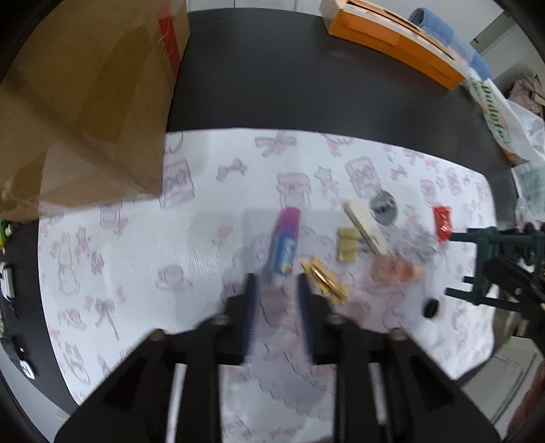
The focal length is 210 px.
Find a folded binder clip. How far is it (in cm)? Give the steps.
Pixel: (348, 244)
Edges: (348, 227), (348, 262)
Size in the image = 262 - 227 = 35 px
Real size ~ 3.3 cm
Distance from the camera = focal length * real size / size in the image = 210 * 3.3 / 35 = 19.8 cm
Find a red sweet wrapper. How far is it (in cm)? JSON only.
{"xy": [442, 223], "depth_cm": 20.7}
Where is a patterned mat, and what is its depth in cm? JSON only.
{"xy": [143, 239], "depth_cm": 16.8}
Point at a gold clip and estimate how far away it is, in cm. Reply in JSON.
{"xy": [325, 278], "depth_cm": 18.4}
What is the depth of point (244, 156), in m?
0.192
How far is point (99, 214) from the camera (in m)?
0.161
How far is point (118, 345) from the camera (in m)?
0.146
